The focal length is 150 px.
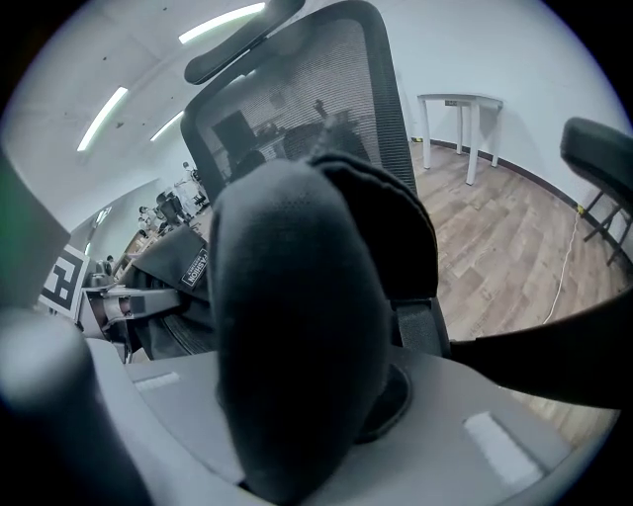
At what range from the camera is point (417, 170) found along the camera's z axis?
1.273 meters

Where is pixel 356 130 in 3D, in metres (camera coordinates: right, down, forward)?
(0.059, -0.181, 0.180)

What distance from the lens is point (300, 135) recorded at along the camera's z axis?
208 millimetres

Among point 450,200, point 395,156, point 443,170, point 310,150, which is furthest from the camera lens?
point 443,170

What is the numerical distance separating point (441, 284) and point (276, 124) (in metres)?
0.852

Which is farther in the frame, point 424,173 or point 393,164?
point 424,173

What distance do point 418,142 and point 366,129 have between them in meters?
2.786

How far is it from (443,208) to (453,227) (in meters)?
0.211

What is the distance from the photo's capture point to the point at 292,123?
20.1cm

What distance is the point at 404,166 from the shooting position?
0.177 m

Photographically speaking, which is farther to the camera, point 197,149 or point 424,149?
point 424,149

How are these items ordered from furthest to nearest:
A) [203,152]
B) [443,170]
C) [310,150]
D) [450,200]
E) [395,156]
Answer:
1. [443,170]
2. [450,200]
3. [203,152]
4. [310,150]
5. [395,156]

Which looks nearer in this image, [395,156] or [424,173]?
[395,156]

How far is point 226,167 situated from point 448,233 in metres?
1.092

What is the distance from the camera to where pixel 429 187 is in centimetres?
104.3

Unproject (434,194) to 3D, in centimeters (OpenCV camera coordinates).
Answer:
(95.0, -47.8, 97.1)

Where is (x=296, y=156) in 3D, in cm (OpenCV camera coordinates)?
(-3.4, -16.4, 22.5)

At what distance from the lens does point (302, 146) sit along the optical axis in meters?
0.215

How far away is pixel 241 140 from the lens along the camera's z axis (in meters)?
0.238

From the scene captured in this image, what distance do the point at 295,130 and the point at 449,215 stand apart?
1107mm

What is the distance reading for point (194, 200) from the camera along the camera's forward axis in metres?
4.446

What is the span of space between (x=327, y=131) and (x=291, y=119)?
7.0 cm

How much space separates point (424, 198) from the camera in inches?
38.73
